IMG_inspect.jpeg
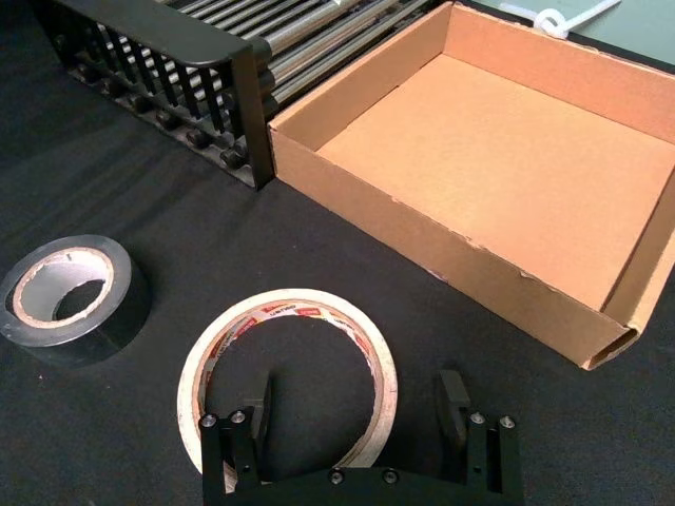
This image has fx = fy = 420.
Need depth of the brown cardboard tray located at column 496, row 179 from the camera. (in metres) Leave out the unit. 0.258
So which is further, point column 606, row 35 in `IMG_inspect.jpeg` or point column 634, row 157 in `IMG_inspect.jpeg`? point column 606, row 35 in `IMG_inspect.jpeg`
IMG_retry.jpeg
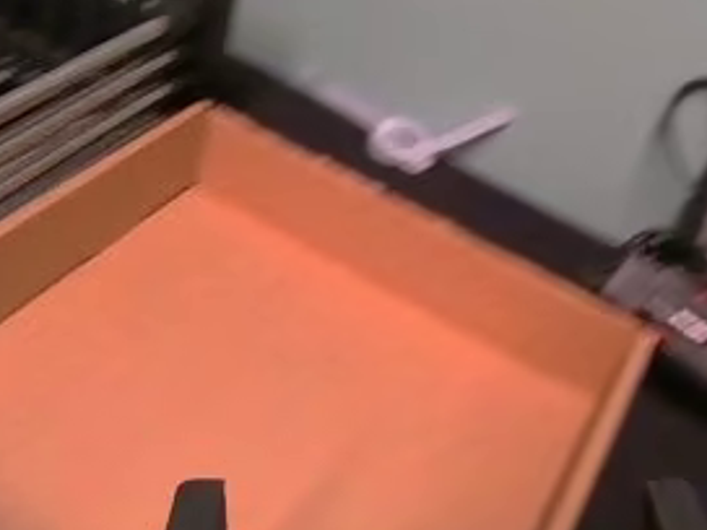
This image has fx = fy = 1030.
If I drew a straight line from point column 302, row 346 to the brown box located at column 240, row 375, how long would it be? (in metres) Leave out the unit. 0.029
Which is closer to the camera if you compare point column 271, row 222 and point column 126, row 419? point column 126, row 419
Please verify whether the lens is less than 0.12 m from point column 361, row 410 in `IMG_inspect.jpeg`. no
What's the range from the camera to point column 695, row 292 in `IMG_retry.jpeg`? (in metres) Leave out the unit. 0.384
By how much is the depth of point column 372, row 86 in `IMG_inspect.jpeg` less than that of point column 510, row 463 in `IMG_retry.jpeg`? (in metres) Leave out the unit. 0.067
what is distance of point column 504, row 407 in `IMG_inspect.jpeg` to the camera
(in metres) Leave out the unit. 0.177
